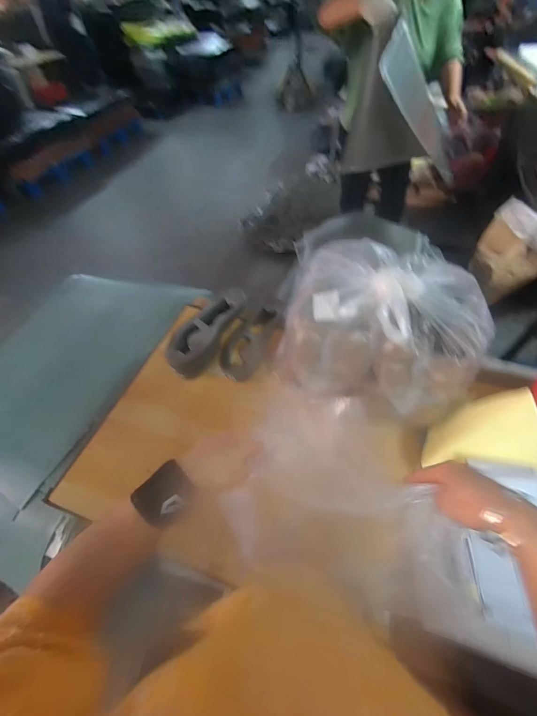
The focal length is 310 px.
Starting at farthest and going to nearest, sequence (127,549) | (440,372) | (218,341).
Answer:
(218,341) > (440,372) > (127,549)

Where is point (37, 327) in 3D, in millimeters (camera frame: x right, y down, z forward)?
(-917, -120, 1232)

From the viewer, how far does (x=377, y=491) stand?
55.8 centimetres

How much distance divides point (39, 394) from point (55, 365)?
121 millimetres

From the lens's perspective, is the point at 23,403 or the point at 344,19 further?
the point at 344,19

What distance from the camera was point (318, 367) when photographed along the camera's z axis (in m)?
0.635

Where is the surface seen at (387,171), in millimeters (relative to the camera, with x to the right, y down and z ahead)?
(741, -1160, 1921)

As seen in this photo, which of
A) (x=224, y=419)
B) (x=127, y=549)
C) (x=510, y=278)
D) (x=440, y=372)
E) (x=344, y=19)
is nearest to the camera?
(x=127, y=549)

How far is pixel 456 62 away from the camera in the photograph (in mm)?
1456

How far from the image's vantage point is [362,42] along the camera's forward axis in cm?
130.0

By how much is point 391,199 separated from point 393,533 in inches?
81.92

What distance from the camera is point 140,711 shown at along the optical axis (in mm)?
196

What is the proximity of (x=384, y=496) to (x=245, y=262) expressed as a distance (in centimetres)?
205.6

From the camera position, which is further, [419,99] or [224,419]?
[419,99]

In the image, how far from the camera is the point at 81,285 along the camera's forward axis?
1.373 metres

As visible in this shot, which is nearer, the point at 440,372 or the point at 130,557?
the point at 130,557

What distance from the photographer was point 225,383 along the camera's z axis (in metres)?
0.800

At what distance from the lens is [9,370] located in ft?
3.664

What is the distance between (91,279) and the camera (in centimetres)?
139.9

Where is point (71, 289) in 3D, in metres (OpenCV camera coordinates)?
(-0.857, -0.297, 1.348)

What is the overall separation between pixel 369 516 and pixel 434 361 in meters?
0.299

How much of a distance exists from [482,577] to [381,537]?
0.508ft

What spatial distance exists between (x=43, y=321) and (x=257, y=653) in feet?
4.583
